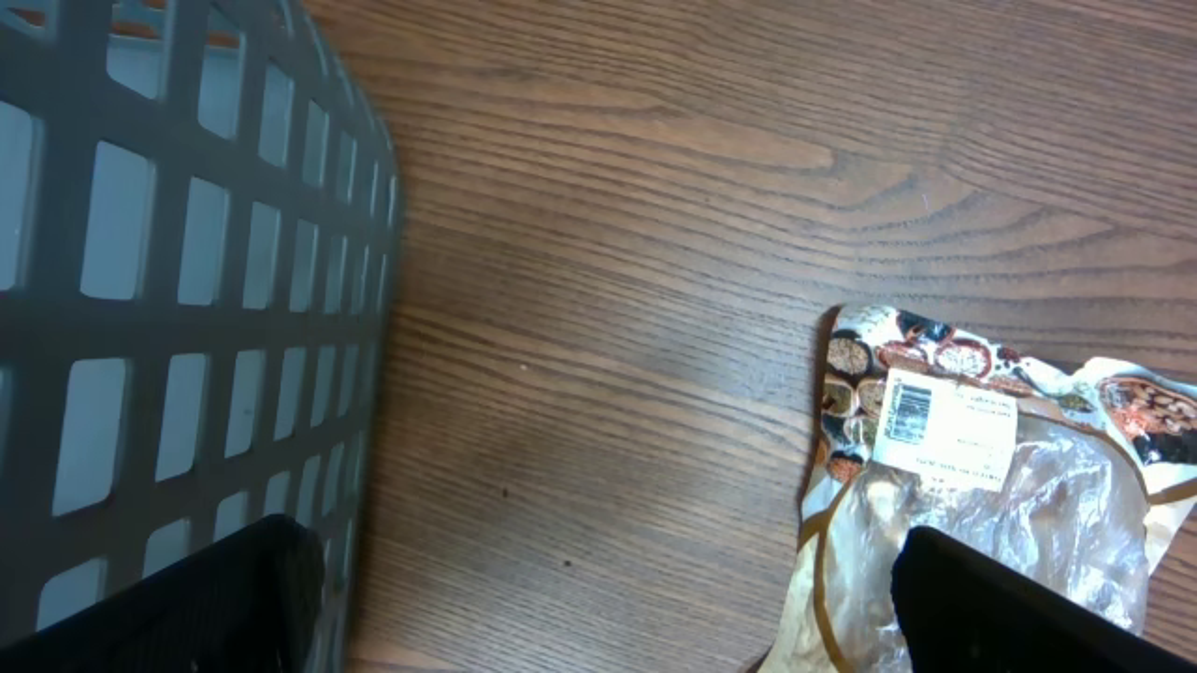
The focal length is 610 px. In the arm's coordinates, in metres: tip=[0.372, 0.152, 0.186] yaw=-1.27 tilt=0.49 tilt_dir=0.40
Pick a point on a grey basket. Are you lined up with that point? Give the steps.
Grey basket: pixel (169, 187)
Where the gripper would land: (620, 421)
Error right in the image ≈ -0.086 m
Error up in the image ≈ 0.064 m
Image right, in the arm's axes = (cos(yaw), sin(yaw)) = (cos(-1.27), sin(-1.27)) = (0.296, -0.955)
Image up, in the arm's axes = (-sin(yaw), cos(yaw)) = (0.955, 0.296)
Move = error right · image right + error up · image up = -0.086 · (0.296, -0.955) + 0.064 · (0.955, 0.296) = (0.036, 0.101) m
Target = tip + move = (0.372, 0.152) + (0.036, 0.101) = (0.408, 0.253) m
Length of the move = √(0.036² + 0.101²) = 0.107 m
Lined up (within 0.02 m)? 0.107 ≥ 0.02, so no
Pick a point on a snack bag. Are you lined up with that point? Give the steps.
Snack bag: pixel (1020, 455)
Where the gripper would land: (620, 421)
Error right in the image ≈ 0.161 m
Error up in the image ≈ -0.007 m
Image right, in the arm's axes = (cos(yaw), sin(yaw)) = (cos(-1.27), sin(-1.27)) = (0.296, -0.955)
Image up, in the arm's axes = (-sin(yaw), cos(yaw)) = (0.955, 0.296)
Move = error right · image right + error up · image up = 0.161 · (0.296, -0.955) + (-0.007) · (0.955, 0.296) = (0.041, -0.156) m
Target = tip + move = (0.372, 0.152) + (0.041, -0.156) = (0.413, -0.004) m
Length of the move = √(0.041² + (-0.156)²) = 0.161 m
Lined up (within 0.02 m)? 0.161 ≥ 0.02, so no
